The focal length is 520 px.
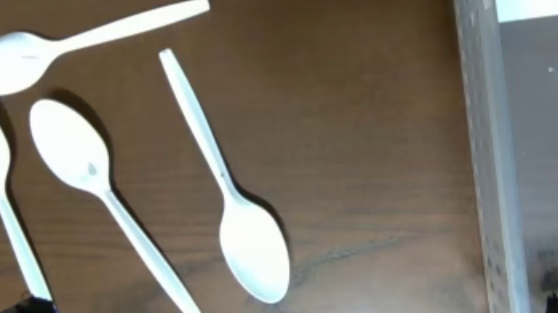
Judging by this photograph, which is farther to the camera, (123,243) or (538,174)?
(123,243)

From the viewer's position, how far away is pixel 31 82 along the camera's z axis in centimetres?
33.5

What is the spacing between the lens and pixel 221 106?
0.325 m

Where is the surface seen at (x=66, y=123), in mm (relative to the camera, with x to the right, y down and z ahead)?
(-131, -20, 325)

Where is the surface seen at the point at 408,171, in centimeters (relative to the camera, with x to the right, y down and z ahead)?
(7.9, 0.9, 31.4)

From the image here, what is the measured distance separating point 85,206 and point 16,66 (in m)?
0.100

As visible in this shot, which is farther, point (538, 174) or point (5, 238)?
point (5, 238)

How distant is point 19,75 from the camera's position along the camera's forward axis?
13.21 inches

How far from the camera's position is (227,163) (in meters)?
0.325

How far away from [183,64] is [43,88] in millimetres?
92

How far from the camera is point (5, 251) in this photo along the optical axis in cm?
34.0

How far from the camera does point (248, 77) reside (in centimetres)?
32.3

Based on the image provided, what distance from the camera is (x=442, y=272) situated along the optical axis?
1.027 ft

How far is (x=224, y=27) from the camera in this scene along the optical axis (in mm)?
325

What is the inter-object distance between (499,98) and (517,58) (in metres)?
0.098

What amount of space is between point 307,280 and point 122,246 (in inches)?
4.67

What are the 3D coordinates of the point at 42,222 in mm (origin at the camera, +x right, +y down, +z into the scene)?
(-151, 42, 338)

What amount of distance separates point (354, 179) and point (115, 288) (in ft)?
0.541

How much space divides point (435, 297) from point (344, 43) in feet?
0.540

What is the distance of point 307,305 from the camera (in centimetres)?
32.1
